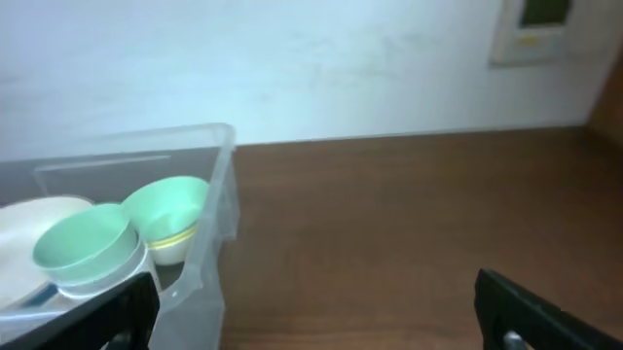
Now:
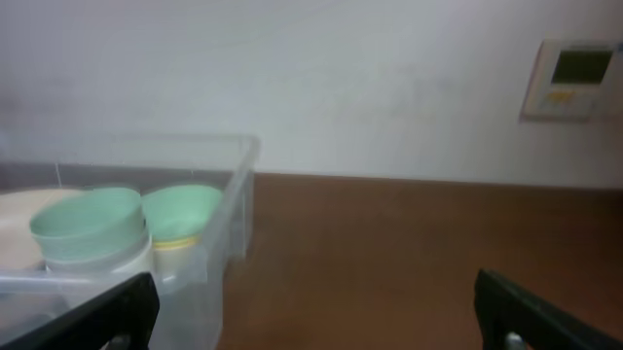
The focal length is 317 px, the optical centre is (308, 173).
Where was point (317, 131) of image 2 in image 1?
[291, 99]
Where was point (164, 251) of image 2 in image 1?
[159, 248]
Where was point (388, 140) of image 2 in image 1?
[362, 100]
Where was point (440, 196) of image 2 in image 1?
[414, 152]
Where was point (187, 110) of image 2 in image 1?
[156, 92]
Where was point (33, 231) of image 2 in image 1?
[38, 264]
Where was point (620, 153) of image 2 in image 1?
[582, 90]
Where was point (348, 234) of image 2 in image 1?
[330, 203]
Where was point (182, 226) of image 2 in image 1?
[173, 216]
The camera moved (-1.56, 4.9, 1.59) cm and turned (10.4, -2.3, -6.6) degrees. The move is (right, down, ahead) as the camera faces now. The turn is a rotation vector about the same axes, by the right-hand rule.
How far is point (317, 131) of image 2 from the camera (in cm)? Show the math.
Match in image 1: (291, 99)
Lens distortion: small
Without the rotation = (291, 99) rotated by (-10.4, 2.3, 6.6) degrees = (309, 157)
Parallax in y = 157 - 131 = 26 px
Pixels from centre = 157 - 173 = -16 px
Depth = (focal length * move down - pixels from centre * move ahead) / parallax = (317 * 4.9 - (-16) * 1.59) / 26 = (1553.3 - (-25.44)) / 26 = 1578.74 / 26 = 60.7 cm
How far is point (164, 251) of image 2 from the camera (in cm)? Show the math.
Match in image 1: (159, 248)
Lens distortion: small
Without the rotation = (159, 248) rotated by (-10.4, 2.3, 6.6) degrees = (155, 292)
Parallax in y = 292 - 251 = 41 px
Pixels from centre = 292 - 173 = 119 px
Depth = (focal length * move down - pixels from centre * move ahead) / parallax = (317 * 4.9 - 119 * 1.59) / 41 = (1553.3 - 189.21) / 41 = 1364.09 / 41 = 33.3 cm
